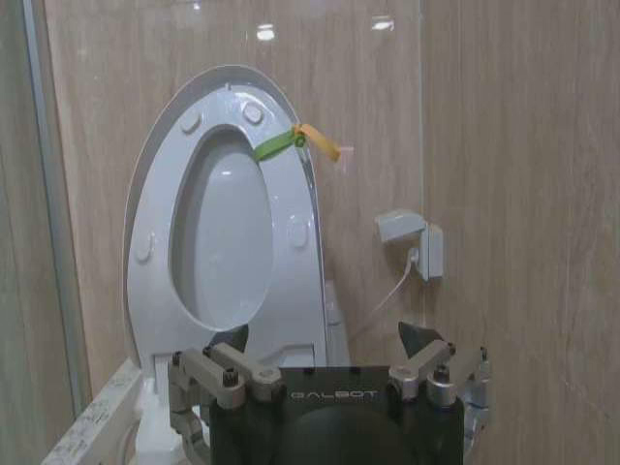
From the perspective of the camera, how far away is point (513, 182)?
0.48 meters

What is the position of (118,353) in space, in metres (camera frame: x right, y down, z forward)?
(-0.605, 0.278, 0.974)

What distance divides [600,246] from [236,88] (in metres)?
0.61

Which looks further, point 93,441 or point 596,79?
point 93,441

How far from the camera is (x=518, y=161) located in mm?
467

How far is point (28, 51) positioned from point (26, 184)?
27.5cm

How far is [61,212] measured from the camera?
3.059 ft

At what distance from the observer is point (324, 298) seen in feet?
1.84

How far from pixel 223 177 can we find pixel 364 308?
51.4 cm

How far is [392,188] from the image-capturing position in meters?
0.91

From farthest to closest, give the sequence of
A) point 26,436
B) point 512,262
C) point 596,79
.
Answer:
point 26,436
point 512,262
point 596,79

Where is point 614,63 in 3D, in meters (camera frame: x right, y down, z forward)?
(0.308, -0.130, 0.312)

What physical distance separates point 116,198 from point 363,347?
82.2 cm

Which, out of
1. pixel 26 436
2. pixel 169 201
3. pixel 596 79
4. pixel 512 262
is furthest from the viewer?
pixel 26 436

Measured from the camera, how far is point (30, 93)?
0.88 metres

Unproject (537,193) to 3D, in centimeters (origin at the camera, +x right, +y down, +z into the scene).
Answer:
(31.5, -4.4, 42.7)

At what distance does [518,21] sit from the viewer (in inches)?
17.91

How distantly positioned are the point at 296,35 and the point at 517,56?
1.937 ft

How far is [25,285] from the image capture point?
85.6 cm

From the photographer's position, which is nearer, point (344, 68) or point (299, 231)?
point (299, 231)

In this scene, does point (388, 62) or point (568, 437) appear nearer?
point (568, 437)

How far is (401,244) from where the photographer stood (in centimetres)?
92.3

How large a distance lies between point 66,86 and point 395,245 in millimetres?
1036
